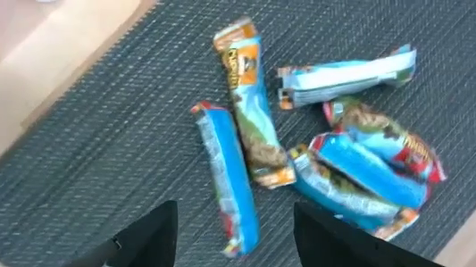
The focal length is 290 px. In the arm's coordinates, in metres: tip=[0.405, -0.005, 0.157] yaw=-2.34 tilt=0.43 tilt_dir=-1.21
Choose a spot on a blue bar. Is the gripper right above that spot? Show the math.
Blue bar: pixel (229, 179)
Spot straight below the gripper: (189, 192)
Gap right in the image ≈ 0.027 m
Gap up in the image ≈ 0.011 m
Image right, in the arm's axes = (cos(yaw), sin(yaw)) = (cos(-2.34), sin(-2.34)) = (-0.696, -0.718)
Image up, in the arm's axes = (-sin(yaw), cos(yaw)) = (0.718, -0.696)
Move = gap right × image right + gap up × image up = 0.027 × (-0.696, -0.718) + 0.011 × (0.718, -0.696) = (-0.011, -0.027) m
Target = tip + move = (0.405, -0.005) + (-0.011, -0.027) = (0.394, -0.032) m
Length of the move = √((-0.011)² + (-0.027)²) = 0.029 m
Lined up (within 0.02 m)? 0.029 ≥ 0.02, so no
